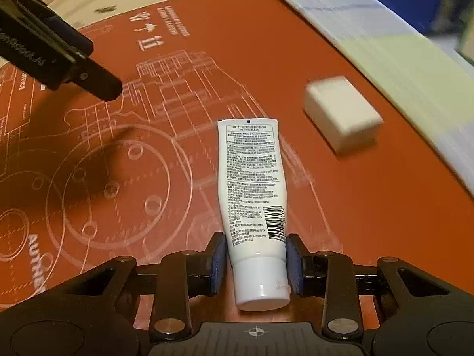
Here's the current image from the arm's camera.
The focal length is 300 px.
**Question:** Which is the more distant of the red board and the white cream tube?
**Answer:** the red board

**Question:** Do you know how wide the white cream tube is? I need it in cm.
**Answer:** 3.2cm

**Question:** I'd like to know the distance between the red board seen at (86, 180) and the white cream tube seen at (253, 195). I need it in cm.
**Answer:** 11.5cm

